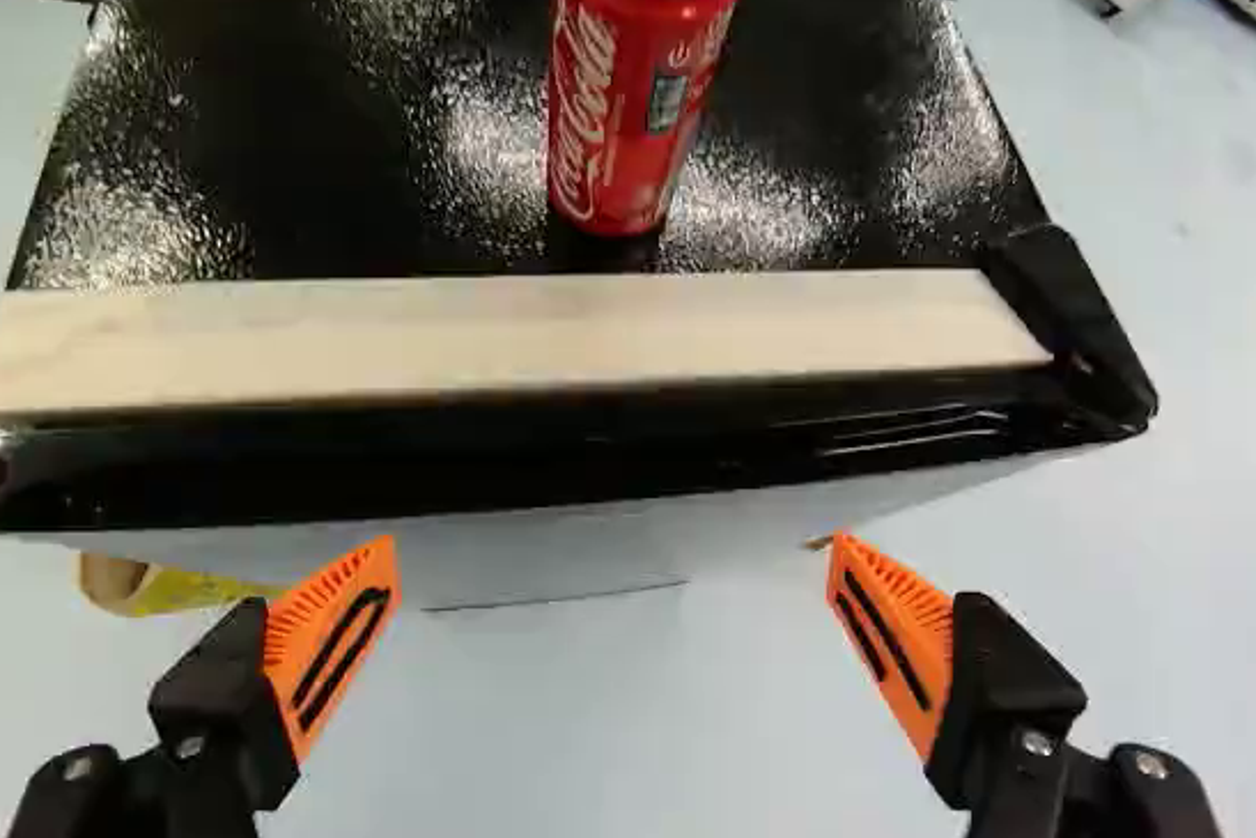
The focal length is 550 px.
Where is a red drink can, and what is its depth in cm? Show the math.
Pixel: (644, 74)
Endpoints: (548, 41), (714, 65)
Size in pixels = √((714 - 548)² + (65 - 41)²) = 168 px
Physical size ≈ 5.5 cm
Distance from the camera = focal length · physical size / size in pixels = 550 · 5.5 / 168 = 18.0 cm
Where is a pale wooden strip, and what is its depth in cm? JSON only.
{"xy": [520, 343], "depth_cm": 22.0}
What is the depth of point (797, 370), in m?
0.233
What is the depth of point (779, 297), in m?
0.244
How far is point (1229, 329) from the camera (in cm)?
142.5
